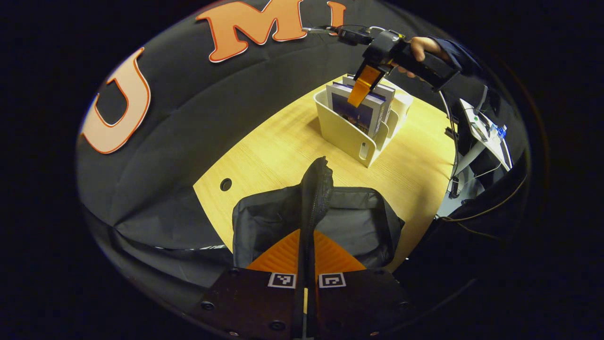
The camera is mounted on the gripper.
Query: Can you see whether pixel x=279, y=78 or the black schoolbag at x=358, y=222 is farther from the camera?
(A) the black schoolbag at x=358, y=222
(B) pixel x=279, y=78
Result: B
Query: Can you see whether pixel x=213, y=256 or pixel x=307, y=235 is farther from the camera?
(A) pixel x=213, y=256
(B) pixel x=307, y=235
Result: A
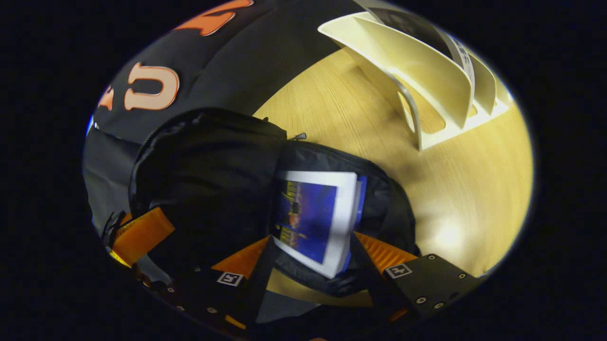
Query: Can you see whether pixel x=251, y=90 or pixel x=381, y=158 is farther from the camera?
(A) pixel x=251, y=90
(B) pixel x=381, y=158
Result: A
Query: Can you see whether pixel x=409, y=183 or pixel x=380, y=127 is farther from the camera?
(A) pixel x=380, y=127
(B) pixel x=409, y=183
Result: A
